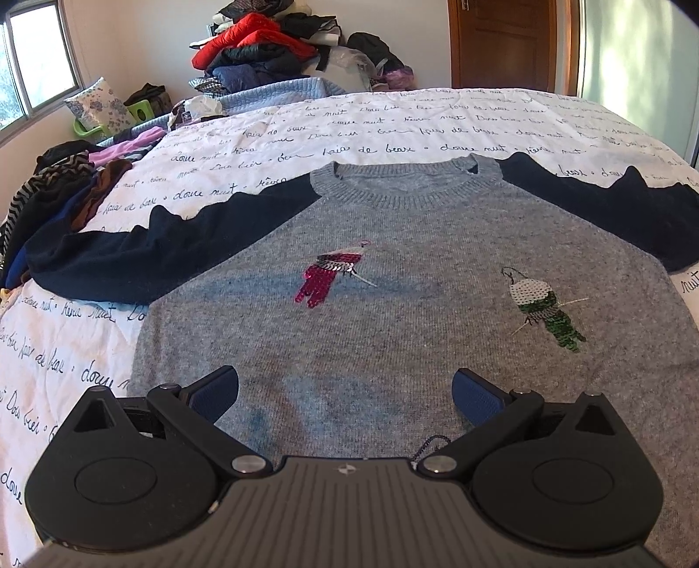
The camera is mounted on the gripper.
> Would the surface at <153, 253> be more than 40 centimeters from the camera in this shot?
No
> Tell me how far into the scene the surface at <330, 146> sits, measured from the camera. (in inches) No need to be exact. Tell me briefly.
Looking through the camera, the surface at <330, 146> is about 16 inches away.
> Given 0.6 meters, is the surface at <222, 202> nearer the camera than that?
Yes
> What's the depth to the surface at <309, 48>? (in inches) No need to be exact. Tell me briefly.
From the viewpoint of this photo, the surface at <309, 48> is 60 inches away.
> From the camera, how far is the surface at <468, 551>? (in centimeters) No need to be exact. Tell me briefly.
The camera sees the surface at <468, 551> at a depth of 4 centimeters.
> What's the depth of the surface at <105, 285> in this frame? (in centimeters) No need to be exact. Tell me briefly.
The surface at <105, 285> is at a depth of 27 centimeters.
